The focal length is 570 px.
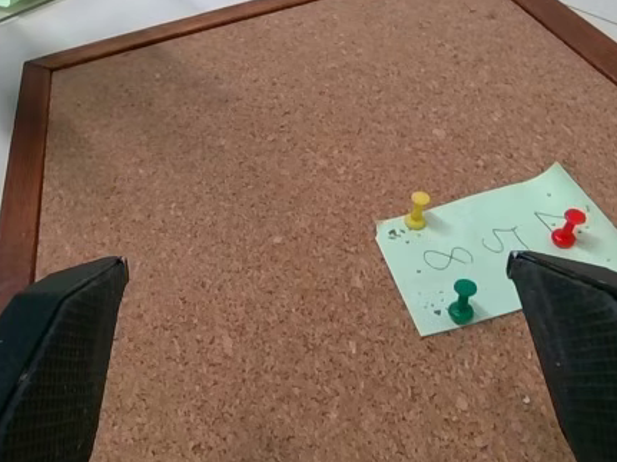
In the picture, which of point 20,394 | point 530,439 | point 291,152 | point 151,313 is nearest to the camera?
point 20,394

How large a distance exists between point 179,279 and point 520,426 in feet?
0.39

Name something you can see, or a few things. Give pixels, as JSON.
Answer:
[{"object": "green note", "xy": [510, 248]}]

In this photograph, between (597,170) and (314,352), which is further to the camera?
(597,170)

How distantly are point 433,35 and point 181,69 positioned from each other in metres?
0.13

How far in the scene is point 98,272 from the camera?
8.9 cm

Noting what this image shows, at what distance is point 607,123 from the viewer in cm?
23.6

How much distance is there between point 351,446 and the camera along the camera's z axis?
159mm

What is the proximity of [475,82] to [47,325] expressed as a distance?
237 mm

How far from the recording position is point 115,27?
35.9cm

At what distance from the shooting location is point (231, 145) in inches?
9.91

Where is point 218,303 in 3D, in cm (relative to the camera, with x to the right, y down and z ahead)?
(-3.1, 2.5, 19.5)

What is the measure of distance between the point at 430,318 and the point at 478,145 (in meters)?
0.09

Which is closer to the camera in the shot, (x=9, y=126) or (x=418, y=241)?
(x=418, y=241)

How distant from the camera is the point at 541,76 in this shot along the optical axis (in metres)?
0.26

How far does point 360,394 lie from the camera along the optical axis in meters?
0.17

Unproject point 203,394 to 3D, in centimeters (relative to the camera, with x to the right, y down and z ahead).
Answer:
(-3.2, 5.0, 17.3)

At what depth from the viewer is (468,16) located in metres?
0.30
